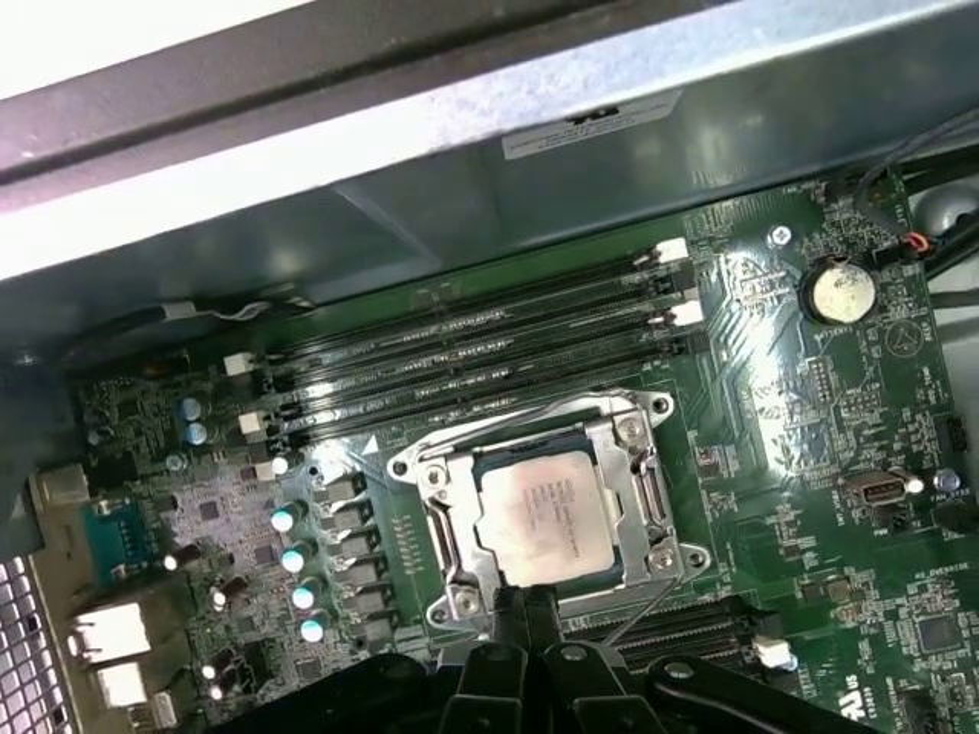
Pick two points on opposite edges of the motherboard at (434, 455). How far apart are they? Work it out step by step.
Actual span ≈ 31.0 cm
Opposite edges: (87, 455), (961, 455)
Apparent span = 961 − 87 = 874 px
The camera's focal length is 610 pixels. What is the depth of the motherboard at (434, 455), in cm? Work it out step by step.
Depth = focal length × actual span ÷ apparent span = 610 × 31.0 ÷ 874 = 21.6 cm
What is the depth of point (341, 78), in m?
0.06
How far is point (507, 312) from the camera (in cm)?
21.3
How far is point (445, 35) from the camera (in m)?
0.06
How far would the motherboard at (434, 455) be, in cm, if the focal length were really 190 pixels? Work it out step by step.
Depth = focal length × actual span ÷ apparent span = 190 × 31.0 ÷ 874 = 6.7 cm
